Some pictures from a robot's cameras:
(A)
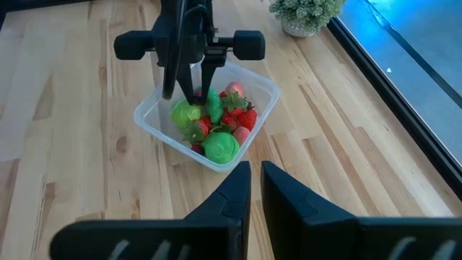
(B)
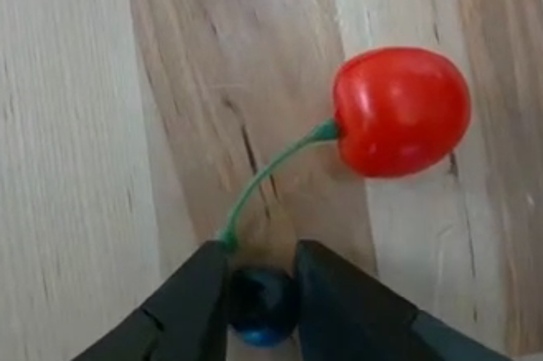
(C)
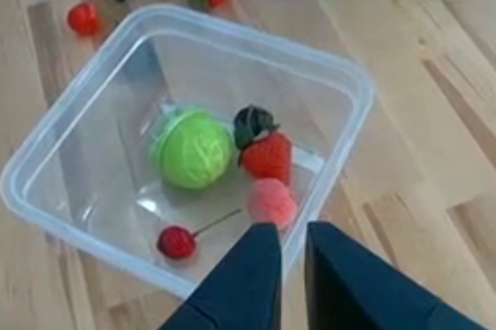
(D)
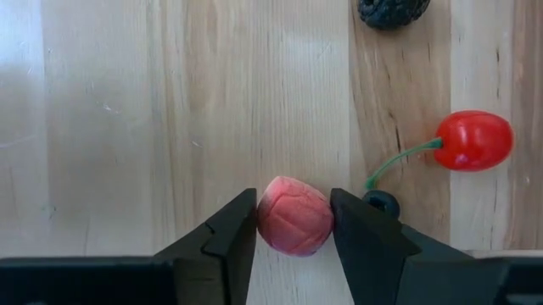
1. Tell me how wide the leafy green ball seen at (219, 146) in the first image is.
5 cm
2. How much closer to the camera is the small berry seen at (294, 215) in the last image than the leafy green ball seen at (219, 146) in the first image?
24 cm
